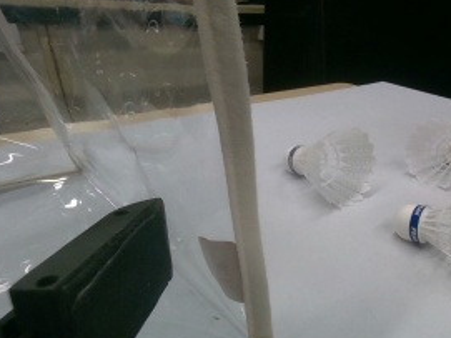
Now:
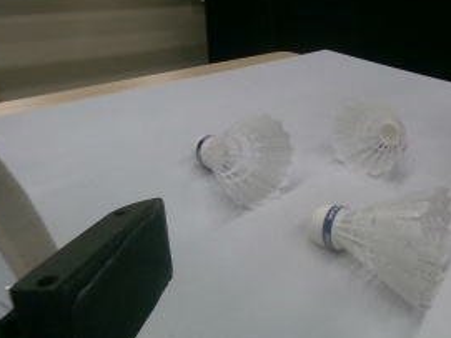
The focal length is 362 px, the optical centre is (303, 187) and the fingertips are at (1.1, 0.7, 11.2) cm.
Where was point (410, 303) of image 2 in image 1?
out of view
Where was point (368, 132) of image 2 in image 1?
[436, 151]
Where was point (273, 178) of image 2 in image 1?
[356, 185]
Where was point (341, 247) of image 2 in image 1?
[426, 240]
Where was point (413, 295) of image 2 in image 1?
out of view
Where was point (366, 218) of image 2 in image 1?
out of view
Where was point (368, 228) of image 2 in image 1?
out of view
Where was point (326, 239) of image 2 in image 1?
[413, 233]
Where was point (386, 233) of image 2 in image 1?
out of view
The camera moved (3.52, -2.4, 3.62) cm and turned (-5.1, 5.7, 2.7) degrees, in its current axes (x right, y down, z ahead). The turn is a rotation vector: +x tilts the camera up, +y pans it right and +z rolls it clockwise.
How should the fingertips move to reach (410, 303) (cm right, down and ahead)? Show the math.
Same point in image 1: out of view, so can't triangulate
Depth by eye ≈ 17.7 cm
Right of the camera = (x - centre x) * depth / focal length = (410 - 303) * 17.7 / 362 = 5.2 cm
Down from the camera = (y - centre y) * depth / focal length = (303 - 187) * 17.7 / 362 = 5.7 cm
Offset = (right, down, depth) - fingertips = (5.2, 5.7, 17.7) - (1.1, 0.7, 11.2) = (4.1, 5.0, 6.5) cm
Is that point where the fingertips would close? no
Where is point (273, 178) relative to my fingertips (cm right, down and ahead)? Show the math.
Same point in image 1: (356, 185)
Lens distortion: small
Without the rotation = (356, 185) rotated by (5.1, -5.7, -2.7) degrees = (319, 151)
Parallax in x = 319 - 273 = 46 px
Pixels from centre = 319 - 303 = 16 px
Depth = (focal length * move right - pixels from centre * move ahead) / parallax = (362 * 3.52 - 16 * 3.62) / 46 = (1274.24 - 57.92) / 46 = 1216.32 / 46 = 26.4 cm
Right of the camera = (x - centre x) * depth / focal length = (273 - 303) * 26.4 / 362 = -2.2 cm
Down from the camera = (y - centre y) * depth / focal length = (178 - 187) * 26.4 / 362 = -0.7 cm
Offset = (right, down, depth) - fingertips = (-2.2, -0.7, 26.4) - (1.1, 0.7, 11.2) = (-3.3, -1.4, 15.2) cm
Is that point where the fingertips would close? no
